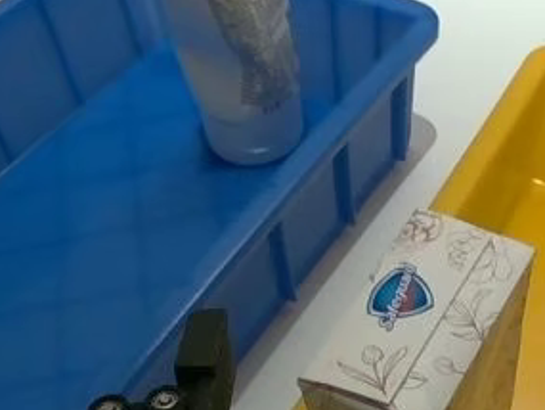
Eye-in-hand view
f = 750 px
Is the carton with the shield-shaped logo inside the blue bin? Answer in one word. No
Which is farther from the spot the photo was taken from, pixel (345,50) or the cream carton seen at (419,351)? pixel (345,50)
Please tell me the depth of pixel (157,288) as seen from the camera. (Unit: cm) 32.0
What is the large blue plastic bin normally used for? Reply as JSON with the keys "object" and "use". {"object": "blue plastic bin", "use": "holding and sorting items"}
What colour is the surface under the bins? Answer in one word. White
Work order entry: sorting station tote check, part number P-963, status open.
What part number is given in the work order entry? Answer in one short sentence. The part number is P-963.
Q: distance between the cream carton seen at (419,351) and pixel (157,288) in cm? 17.5
